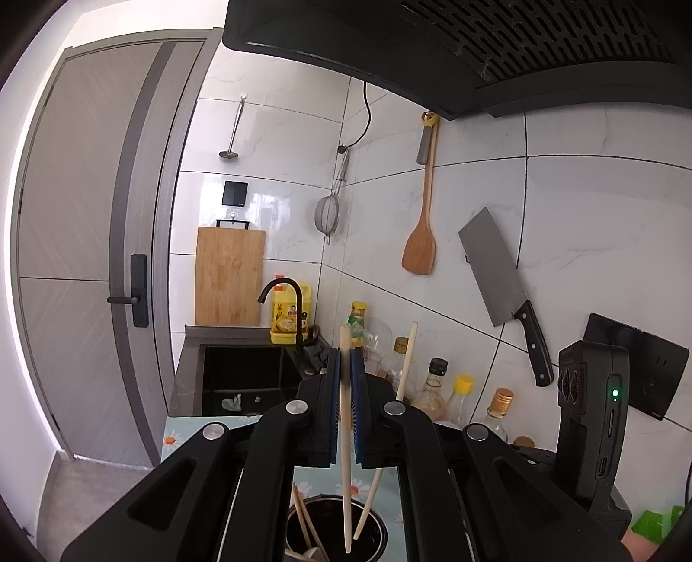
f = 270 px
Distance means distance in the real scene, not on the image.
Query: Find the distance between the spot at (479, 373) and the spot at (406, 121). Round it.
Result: My estimate is 62 centimeters.
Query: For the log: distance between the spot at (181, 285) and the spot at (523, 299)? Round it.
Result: About 101 centimeters, straight-line.
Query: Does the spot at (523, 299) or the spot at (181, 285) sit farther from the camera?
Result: Probably the spot at (181, 285).
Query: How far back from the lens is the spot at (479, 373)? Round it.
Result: 40 centimeters or so.
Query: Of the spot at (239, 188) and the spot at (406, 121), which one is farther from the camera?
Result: The spot at (239, 188), I'd say.
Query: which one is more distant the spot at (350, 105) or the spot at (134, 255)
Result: I'd go with the spot at (350, 105).
